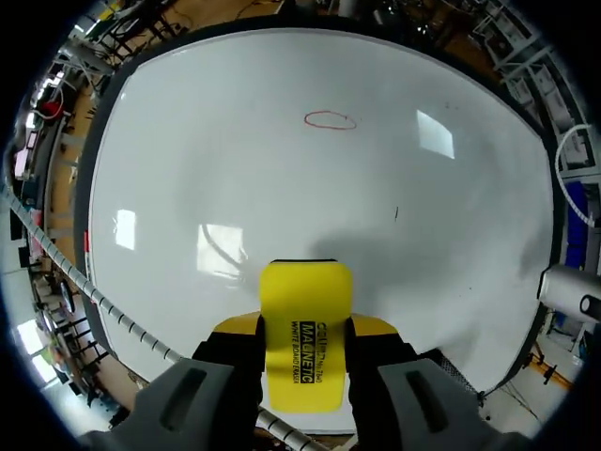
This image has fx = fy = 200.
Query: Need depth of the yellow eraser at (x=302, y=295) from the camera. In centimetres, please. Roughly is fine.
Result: 9
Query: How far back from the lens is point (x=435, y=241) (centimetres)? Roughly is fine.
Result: 17
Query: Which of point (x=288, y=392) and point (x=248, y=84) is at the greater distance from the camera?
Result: point (x=248, y=84)
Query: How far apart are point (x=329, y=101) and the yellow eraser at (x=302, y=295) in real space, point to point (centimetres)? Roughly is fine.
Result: 17
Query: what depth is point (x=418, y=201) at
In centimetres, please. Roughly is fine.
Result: 16
